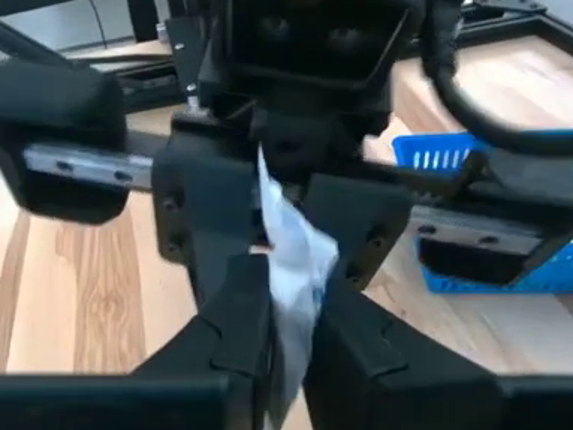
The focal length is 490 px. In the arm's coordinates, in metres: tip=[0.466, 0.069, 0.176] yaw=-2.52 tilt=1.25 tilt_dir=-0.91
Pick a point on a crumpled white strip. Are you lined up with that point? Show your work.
Crumpled white strip: pixel (287, 262)
Where the gripper would land if lowered vertically: below the image
Gap right in the image ≈ 0.001 m
Gap up in the image ≈ -0.013 m (measured parallel to the ground, though from here the point appears above the landing spot)
Image right, in the arm's axes = (cos(yaw), sin(yaw)) = (cos(-2.52), sin(-2.52)) = (-0.813, -0.582)
Image up, in the arm's axes = (-sin(yaw), cos(yaw)) = (0.582, -0.813)
Move = gap right × image right + gap up × image up = 0.001 × (-0.813, -0.582) + (-0.013) × (0.582, -0.813) = (-0.008, 0.010) m
Goal = tip + move = (0.466, 0.069) + (-0.008, 0.010) = (0.458, 0.079) m
Length of the move = √((-0.008)² + 0.010²) = 0.013 m
Lined up (within 0.02 m)? 0.013 < 0.02, so yes
